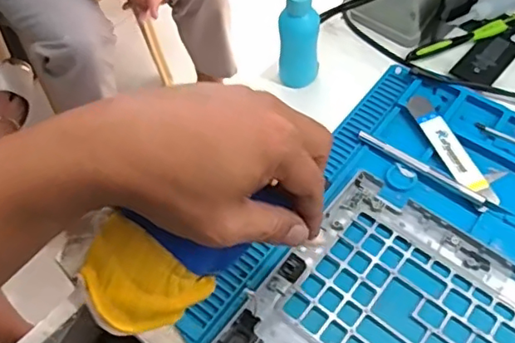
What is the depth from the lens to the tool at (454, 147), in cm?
46.8
